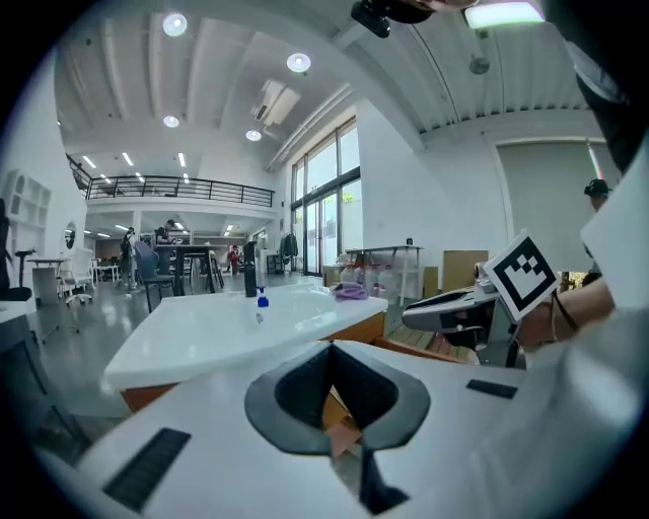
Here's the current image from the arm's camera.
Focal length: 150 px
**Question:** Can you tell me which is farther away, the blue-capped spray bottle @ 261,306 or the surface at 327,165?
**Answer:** The surface at 327,165

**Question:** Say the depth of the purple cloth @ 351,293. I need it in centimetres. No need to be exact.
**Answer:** 45 centimetres

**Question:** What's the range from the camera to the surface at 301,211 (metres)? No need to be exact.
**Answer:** 5.11 metres

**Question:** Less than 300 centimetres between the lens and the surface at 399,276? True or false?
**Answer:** True

